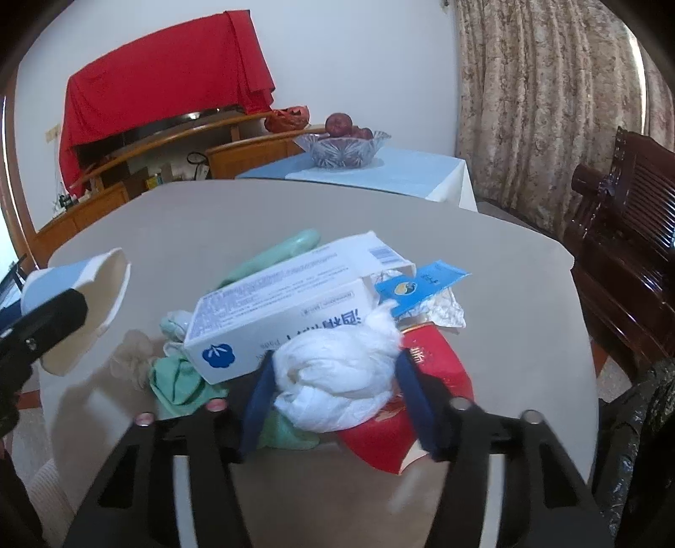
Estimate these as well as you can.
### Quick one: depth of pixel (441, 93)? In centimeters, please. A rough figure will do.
173

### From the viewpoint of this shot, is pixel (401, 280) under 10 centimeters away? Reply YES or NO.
NO

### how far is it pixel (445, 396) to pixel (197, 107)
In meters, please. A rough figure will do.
1.51

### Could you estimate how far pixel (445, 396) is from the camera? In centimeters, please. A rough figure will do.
8

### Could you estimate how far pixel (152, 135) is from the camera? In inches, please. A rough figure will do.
38

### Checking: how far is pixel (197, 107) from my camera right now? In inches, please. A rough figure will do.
37

